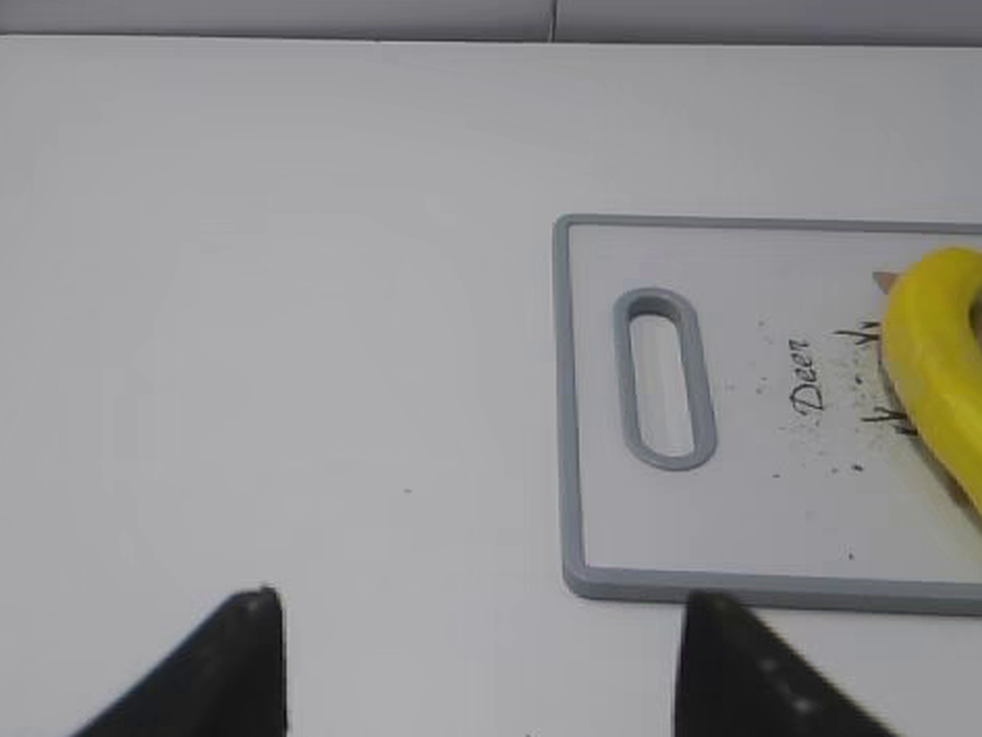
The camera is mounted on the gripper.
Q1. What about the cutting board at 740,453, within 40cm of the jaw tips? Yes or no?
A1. yes

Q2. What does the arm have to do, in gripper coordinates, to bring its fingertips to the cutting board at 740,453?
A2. 11.5cm right / 10.3cm down / 30.0cm forward

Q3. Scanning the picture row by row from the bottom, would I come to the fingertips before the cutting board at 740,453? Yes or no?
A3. yes

